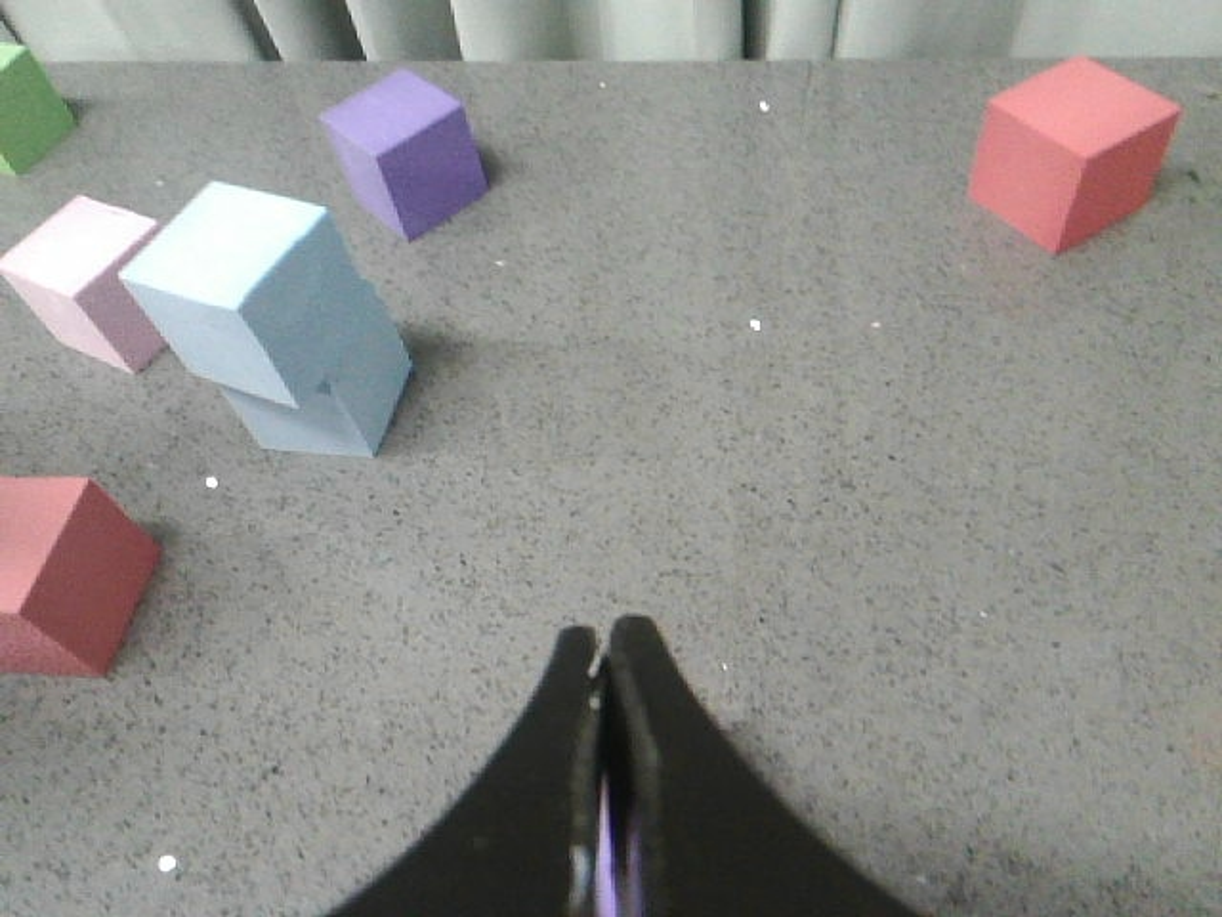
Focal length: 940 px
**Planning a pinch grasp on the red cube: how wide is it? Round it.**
10 cm.

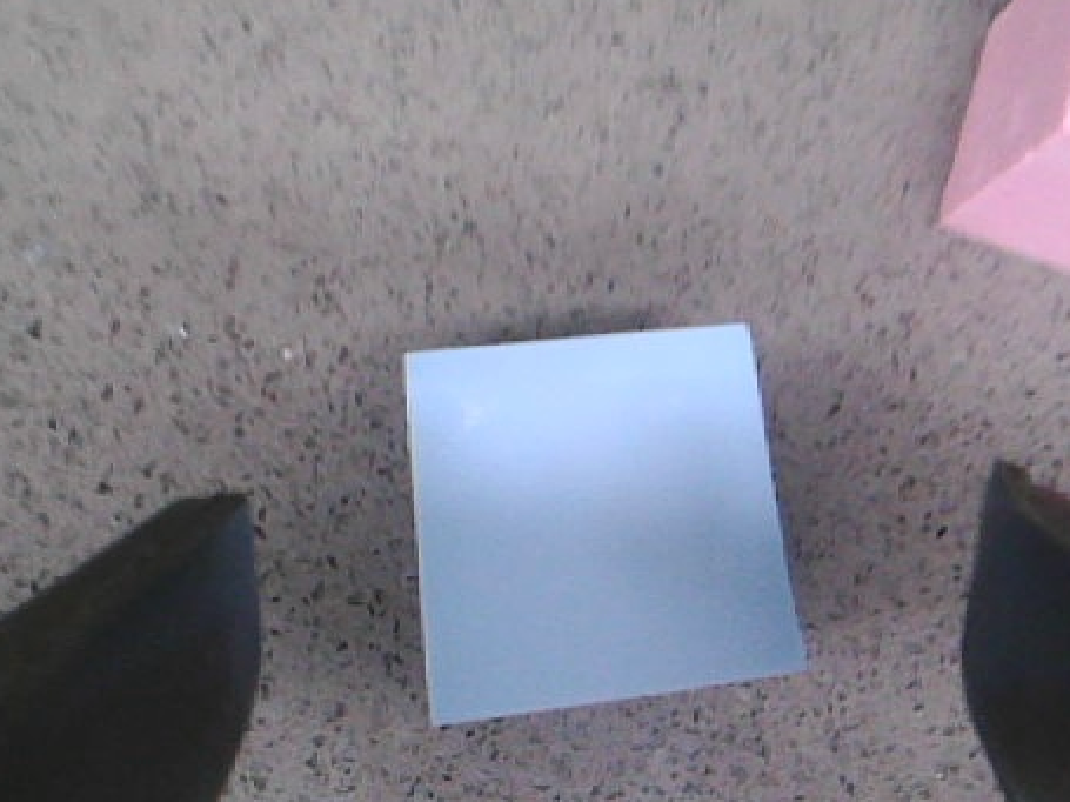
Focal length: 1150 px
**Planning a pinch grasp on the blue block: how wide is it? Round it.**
6 cm.

